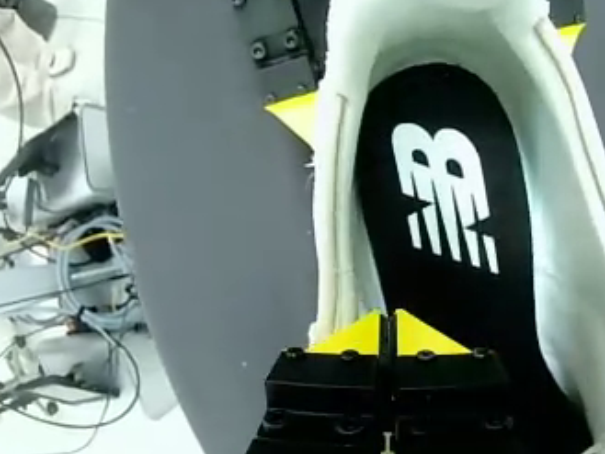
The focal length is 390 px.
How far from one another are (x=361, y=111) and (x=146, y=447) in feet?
5.476

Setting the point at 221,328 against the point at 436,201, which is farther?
the point at 221,328

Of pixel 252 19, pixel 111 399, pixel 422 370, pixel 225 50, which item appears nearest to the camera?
pixel 422 370

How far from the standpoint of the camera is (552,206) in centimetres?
10.2

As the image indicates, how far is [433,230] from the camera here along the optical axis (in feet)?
0.433

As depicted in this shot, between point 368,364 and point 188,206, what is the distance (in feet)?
0.491

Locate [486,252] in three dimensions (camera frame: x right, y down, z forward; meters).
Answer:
(0.064, 0.010, 0.127)

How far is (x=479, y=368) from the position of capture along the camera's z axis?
7.9cm

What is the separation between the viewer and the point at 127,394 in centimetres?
81.1

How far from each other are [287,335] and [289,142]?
0.096 meters

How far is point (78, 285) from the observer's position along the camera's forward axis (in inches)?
34.15

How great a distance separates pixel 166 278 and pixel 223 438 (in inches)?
4.17

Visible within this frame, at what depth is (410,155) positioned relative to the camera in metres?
0.129

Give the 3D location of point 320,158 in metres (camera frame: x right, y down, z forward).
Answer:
(0.005, -0.017, 0.099)

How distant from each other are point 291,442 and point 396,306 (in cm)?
8.0

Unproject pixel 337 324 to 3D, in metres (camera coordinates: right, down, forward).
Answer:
(0.010, 0.030, 0.117)

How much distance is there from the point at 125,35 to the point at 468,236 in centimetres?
23.6

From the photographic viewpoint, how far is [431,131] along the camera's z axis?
125 millimetres

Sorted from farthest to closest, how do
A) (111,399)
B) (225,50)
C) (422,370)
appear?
(111,399), (225,50), (422,370)

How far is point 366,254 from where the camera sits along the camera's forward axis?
0.453 feet

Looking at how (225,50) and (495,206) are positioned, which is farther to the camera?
(225,50)

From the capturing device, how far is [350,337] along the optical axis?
103mm

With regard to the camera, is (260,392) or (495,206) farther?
(260,392)
